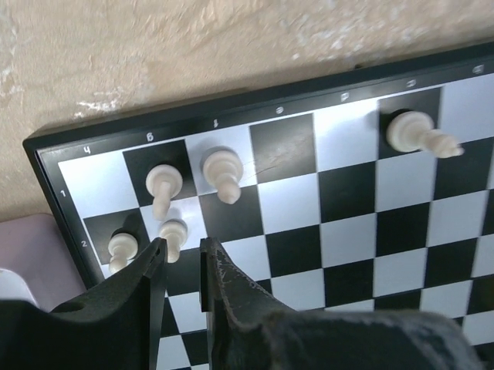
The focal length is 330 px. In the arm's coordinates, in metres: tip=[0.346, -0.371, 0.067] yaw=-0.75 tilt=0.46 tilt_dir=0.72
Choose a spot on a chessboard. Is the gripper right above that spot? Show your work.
Chessboard: pixel (365, 227)
Spot straight below the gripper: (188, 212)
Offset right in the image: about 0.101 m
Offset up in the image: about -0.011 m
Image right, in the arm's axes = (cos(yaw), sin(yaw)) = (cos(-0.75), sin(-0.75)) = (0.732, -0.682)
Image up, in the arm's axes = (-sin(yaw), cos(yaw)) = (0.682, 0.732)
Move = offset right * image right + offset up * image up = 0.101 * (0.732, -0.682) + (-0.011) * (0.682, 0.732) = (0.066, -0.077) m
Target = tip + move = (0.346, -0.371) + (0.066, -0.077) = (0.412, -0.448) m
Length of the move = sqrt(0.066^2 + (-0.077)^2) = 0.101 m
Lined up (within 0.02 m)? 0.101 >= 0.02, so no
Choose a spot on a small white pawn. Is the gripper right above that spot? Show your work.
Small white pawn: pixel (413, 135)
Spot straight below the gripper: (188, 212)
Offset right in the image: about 0.106 m
Offset up in the image: about 0.045 m
Image right, in the arm's axes = (cos(yaw), sin(yaw)) = (cos(-0.75), sin(-0.75)) = (0.732, -0.682)
Image up, in the arm's axes = (-sin(yaw), cos(yaw)) = (0.682, 0.732)
Move = offset right * image right + offset up * image up = 0.106 * (0.732, -0.682) + 0.045 * (0.682, 0.732) = (0.108, -0.039) m
Target = tip + move = (0.346, -0.371) + (0.108, -0.039) = (0.454, -0.410) m
Length of the move = sqrt(0.108^2 + (-0.039)^2) = 0.115 m
Lined up (within 0.02 m)? 0.115 >= 0.02, so no
